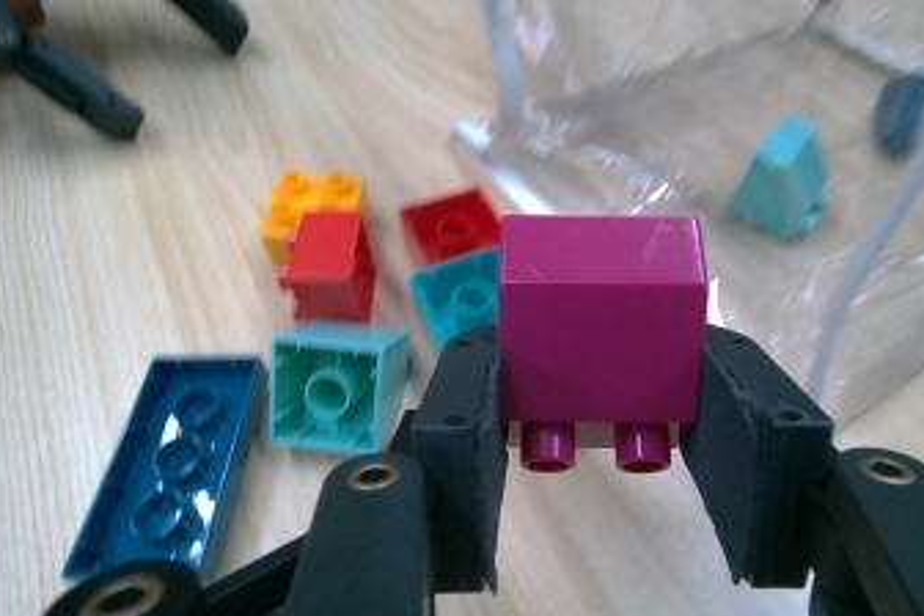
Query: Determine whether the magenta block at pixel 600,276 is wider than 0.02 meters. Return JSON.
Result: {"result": true}
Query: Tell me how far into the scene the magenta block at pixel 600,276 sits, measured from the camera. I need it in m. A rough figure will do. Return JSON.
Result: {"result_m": 0.09}
